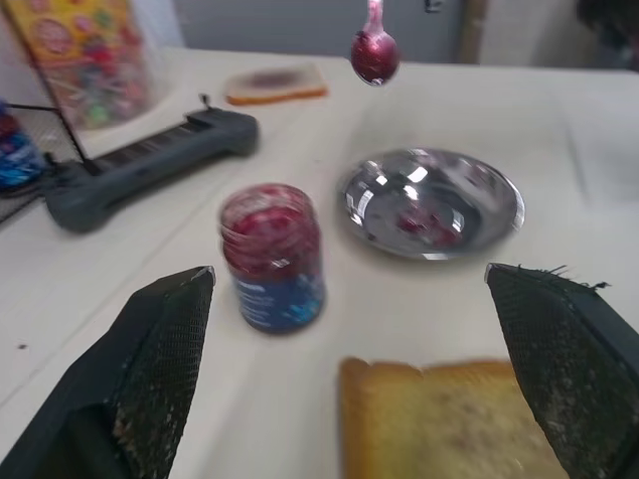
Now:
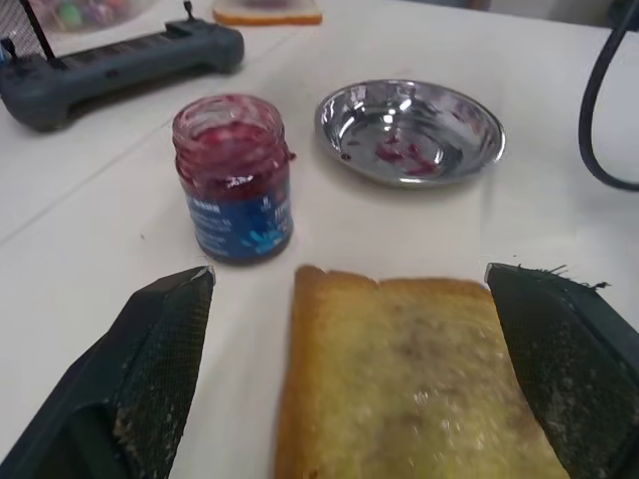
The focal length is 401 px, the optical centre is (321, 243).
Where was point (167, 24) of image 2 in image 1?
[188, 116]
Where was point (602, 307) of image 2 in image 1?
on the gripper
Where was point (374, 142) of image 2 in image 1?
[395, 214]
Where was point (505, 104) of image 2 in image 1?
[515, 160]
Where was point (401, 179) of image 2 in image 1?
[425, 254]
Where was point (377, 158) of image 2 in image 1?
[399, 230]
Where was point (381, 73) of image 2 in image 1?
[388, 142]
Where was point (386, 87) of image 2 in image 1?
[399, 159]
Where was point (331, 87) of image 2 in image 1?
[345, 160]
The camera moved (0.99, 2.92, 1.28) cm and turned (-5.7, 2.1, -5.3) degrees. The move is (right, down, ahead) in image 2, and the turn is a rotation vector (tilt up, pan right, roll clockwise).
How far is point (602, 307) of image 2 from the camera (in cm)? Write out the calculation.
In image 1: it moves with the camera, so can't triangulate
Estimated depth ≈ 6.9 cm
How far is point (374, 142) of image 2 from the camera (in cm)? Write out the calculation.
In image 1: (395, 214)
Lens distortion: small
Corrected for the turn = (395, 214) rotated by (5.7, -2.1, 5.3) degrees = (385, 180)
Disparity in y = 180 - 142 = 38 px
Pixels from centre = 180 - 243 = -63 px
Depth = (focal length · move down - pixels from centre · move ahead) / disparity = (401 · 2.92 - (-63) · 1.28) / 38 = (1170.92 - (-80.64)) / 38 = 1251.56 / 38 = 32.9 cm
